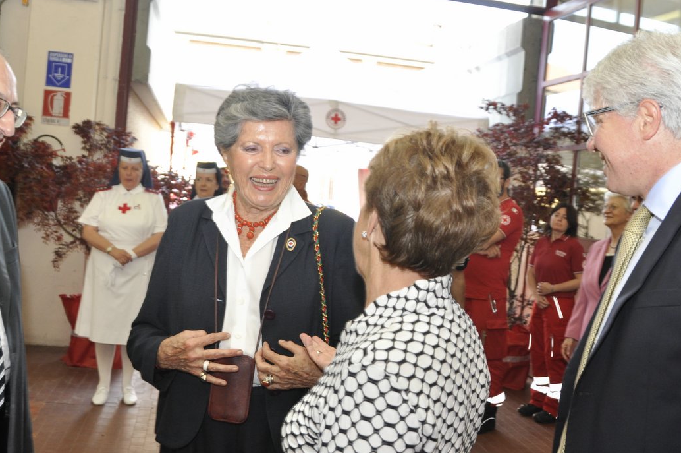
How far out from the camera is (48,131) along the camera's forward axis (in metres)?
8.56

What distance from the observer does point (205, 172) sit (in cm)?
714

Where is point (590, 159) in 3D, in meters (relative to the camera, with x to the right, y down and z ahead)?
(2.66, -0.71, 8.26)

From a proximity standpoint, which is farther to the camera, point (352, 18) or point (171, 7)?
point (352, 18)

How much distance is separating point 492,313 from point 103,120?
489 centimetres

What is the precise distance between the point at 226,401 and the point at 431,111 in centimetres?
827

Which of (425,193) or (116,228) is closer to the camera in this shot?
(425,193)

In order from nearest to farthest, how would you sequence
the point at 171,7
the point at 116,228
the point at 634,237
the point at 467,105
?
the point at 634,237, the point at 116,228, the point at 171,7, the point at 467,105

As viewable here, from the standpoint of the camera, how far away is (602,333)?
167cm

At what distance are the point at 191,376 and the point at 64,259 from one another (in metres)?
6.90

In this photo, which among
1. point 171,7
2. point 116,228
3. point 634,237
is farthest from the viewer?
point 171,7

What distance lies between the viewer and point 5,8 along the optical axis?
8.64m

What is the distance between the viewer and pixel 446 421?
1394mm

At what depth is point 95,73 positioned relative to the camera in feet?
28.4

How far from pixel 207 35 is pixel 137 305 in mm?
15296

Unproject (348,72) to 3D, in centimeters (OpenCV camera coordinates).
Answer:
(22, -403, 2100)

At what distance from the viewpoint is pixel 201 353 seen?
2.06 m

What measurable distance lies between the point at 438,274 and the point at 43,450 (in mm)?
4359

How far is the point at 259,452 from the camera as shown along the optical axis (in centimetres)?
215

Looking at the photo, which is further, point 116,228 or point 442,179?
point 116,228

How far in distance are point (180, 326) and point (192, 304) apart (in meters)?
0.08

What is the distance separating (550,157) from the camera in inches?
335

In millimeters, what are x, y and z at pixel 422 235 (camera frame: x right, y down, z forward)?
(154, 18, 1477)
